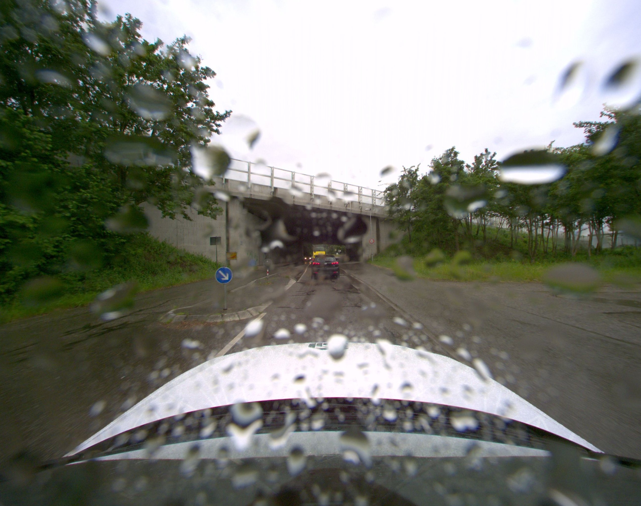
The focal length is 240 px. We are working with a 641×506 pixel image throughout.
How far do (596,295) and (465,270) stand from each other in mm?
5346

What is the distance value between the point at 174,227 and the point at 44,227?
610 inches

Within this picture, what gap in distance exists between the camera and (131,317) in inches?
237

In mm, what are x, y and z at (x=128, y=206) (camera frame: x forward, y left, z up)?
(10783, 8815, 2013)

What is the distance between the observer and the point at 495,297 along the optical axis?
7.46 m

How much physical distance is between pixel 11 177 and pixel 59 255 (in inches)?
116

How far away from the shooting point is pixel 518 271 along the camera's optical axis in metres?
11.2

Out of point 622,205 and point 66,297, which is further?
point 622,205

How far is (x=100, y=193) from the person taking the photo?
910 cm

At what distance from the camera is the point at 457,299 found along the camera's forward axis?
716cm

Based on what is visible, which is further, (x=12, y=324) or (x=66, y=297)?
(x=66, y=297)

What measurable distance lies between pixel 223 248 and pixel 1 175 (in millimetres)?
17039

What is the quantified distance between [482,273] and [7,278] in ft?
58.4

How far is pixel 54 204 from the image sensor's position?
7.78 m

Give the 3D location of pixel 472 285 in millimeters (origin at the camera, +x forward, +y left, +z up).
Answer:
(9787, -6035, -1379)

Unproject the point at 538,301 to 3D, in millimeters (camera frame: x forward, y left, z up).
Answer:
(6647, -5933, -1372)

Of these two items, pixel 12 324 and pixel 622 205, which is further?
pixel 622 205

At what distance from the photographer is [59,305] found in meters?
7.11

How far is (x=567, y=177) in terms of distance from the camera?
14351 millimetres

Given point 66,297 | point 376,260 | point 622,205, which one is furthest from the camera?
point 376,260

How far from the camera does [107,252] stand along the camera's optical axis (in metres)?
11.6

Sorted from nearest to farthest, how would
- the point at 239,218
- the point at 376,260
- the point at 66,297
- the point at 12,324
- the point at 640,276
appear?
the point at 12,324 < the point at 66,297 < the point at 640,276 < the point at 239,218 < the point at 376,260

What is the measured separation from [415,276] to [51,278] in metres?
15.5
